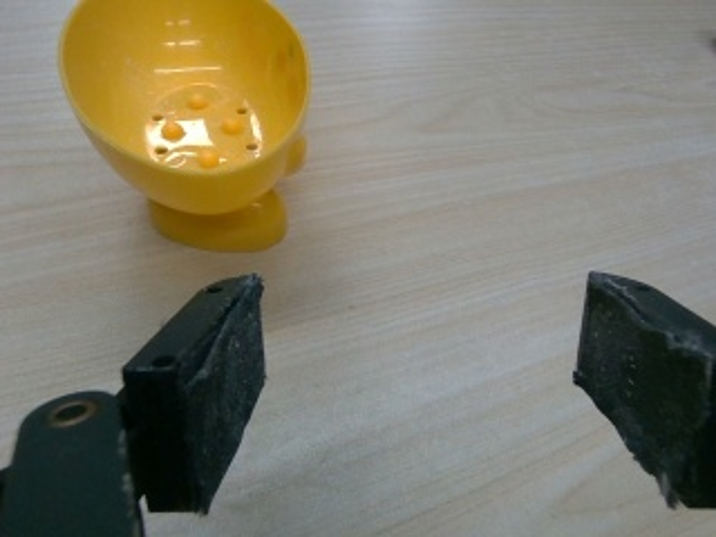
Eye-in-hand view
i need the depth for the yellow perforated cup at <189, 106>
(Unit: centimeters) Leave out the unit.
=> 19.2
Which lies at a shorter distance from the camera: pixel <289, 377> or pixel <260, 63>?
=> pixel <289, 377>
